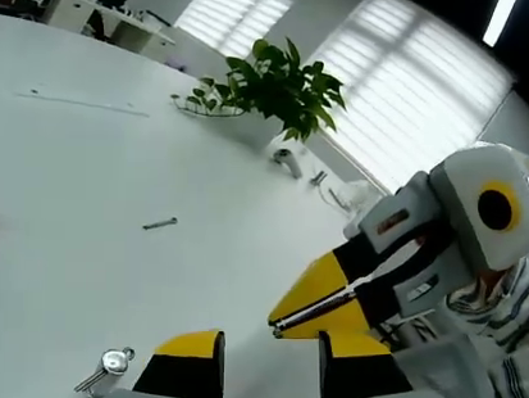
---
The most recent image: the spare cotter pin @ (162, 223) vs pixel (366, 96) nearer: The spare cotter pin @ (162, 223).
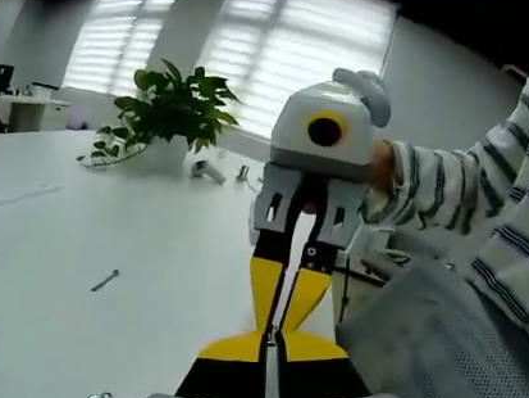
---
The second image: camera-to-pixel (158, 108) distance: 730 millimetres.
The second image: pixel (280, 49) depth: 2277 millimetres.
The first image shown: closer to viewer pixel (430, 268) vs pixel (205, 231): Pixel (430, 268).
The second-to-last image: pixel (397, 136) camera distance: 2142 millimetres.
